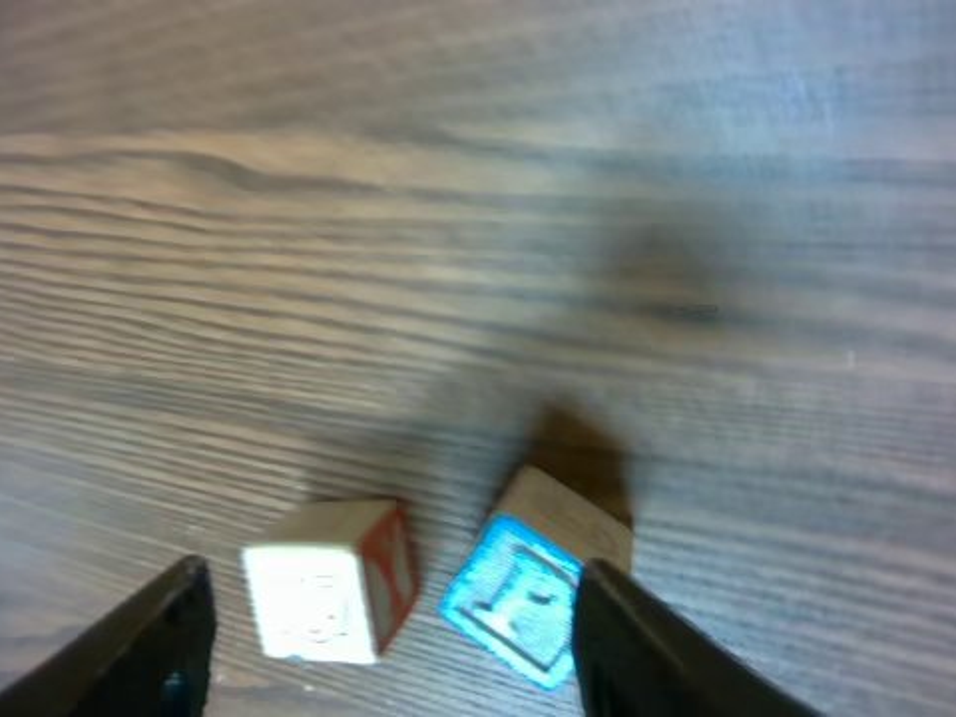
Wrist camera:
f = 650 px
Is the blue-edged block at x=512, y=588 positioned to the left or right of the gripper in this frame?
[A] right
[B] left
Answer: A
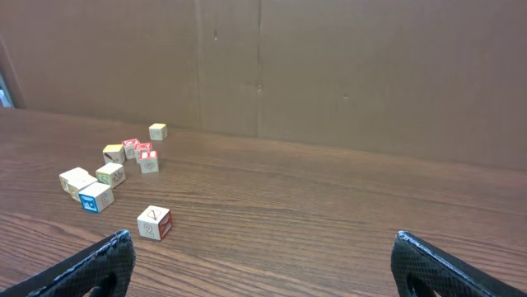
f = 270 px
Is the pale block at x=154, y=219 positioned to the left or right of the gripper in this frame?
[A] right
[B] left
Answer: B
